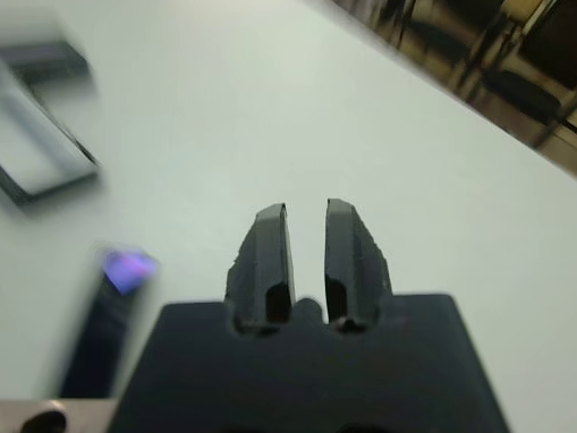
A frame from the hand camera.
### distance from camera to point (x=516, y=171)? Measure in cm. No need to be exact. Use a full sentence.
Point (x=516, y=171) is at a depth of 46cm.

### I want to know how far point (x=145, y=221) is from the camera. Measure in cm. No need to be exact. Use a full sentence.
Looking through the camera, point (x=145, y=221) is about 23cm away.

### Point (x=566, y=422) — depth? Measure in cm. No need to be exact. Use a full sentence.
Along the camera's viewing axis, point (x=566, y=422) is 23cm out.

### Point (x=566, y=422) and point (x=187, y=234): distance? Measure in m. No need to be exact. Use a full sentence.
A straight line from point (x=566, y=422) to point (x=187, y=234) would be 0.31m long.

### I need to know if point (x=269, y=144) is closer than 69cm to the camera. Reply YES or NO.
YES.

